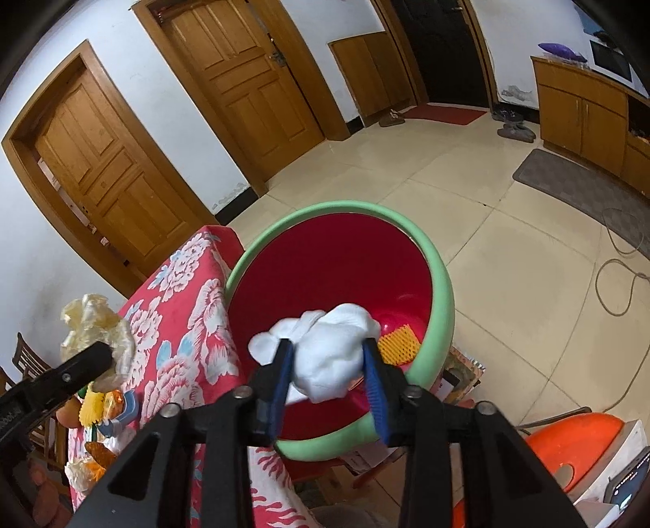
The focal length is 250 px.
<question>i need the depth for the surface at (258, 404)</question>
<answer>7.4 cm</answer>
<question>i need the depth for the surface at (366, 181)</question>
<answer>132.5 cm</answer>
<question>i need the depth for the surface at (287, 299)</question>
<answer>33.9 cm</answer>
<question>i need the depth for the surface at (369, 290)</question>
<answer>36.2 cm</answer>
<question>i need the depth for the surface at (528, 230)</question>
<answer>69.6 cm</answer>
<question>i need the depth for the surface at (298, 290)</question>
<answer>34.1 cm</answer>
